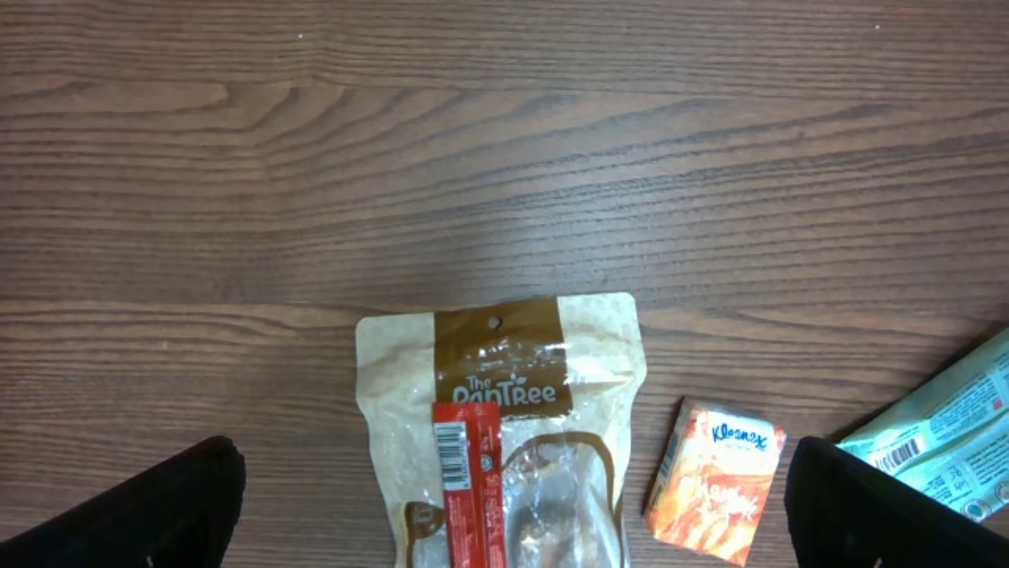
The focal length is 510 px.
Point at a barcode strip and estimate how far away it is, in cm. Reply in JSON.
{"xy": [450, 431], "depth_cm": 25.3}
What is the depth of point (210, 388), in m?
0.284
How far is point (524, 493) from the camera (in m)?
0.264
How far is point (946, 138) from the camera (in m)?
0.292
